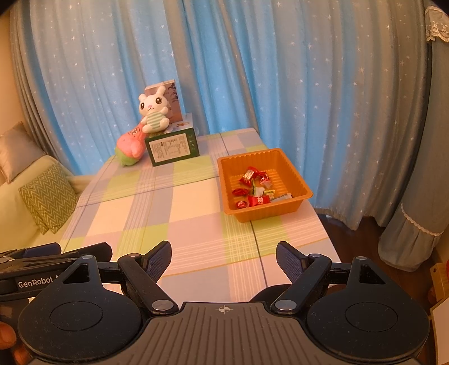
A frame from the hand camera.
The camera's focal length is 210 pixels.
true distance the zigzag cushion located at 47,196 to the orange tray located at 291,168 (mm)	1490
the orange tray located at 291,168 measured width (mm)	218
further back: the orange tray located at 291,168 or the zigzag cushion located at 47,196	zigzag cushion
